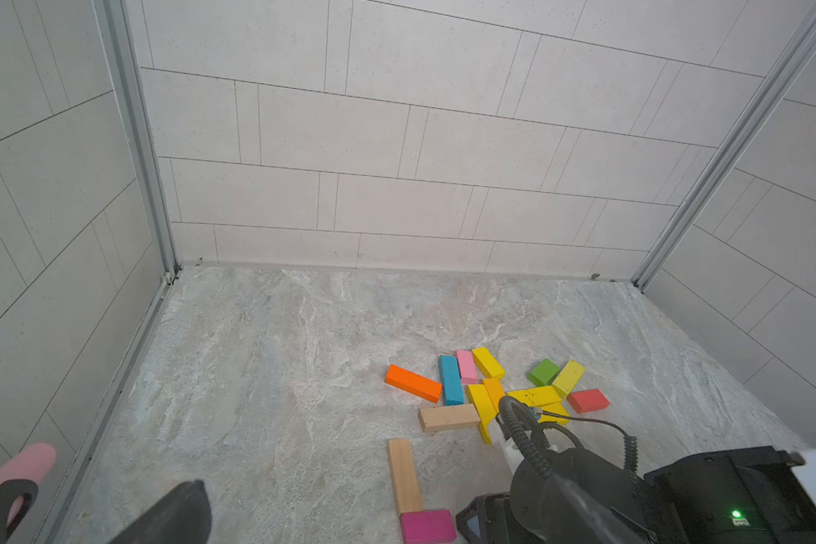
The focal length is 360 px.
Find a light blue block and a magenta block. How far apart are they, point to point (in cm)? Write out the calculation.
Light blue block: pixel (450, 366), depth ≈ 59.3 cm
Magenta block: pixel (429, 526), depth ≈ 40.4 cm
Gap across the image ≈ 14.5 cm
Depth gap = 59.3 - 40.4 = 18.9 cm
Straight-line distance = √(gap across the image² + depth gap²) = √(14.5² + 18.9²) = 23.8 cm
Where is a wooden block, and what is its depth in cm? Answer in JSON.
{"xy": [400, 451], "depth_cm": 46.4}
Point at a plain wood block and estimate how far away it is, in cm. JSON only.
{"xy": [446, 417], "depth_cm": 51.3}
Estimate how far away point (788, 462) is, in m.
0.215
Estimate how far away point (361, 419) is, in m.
0.499
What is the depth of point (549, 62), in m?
0.633
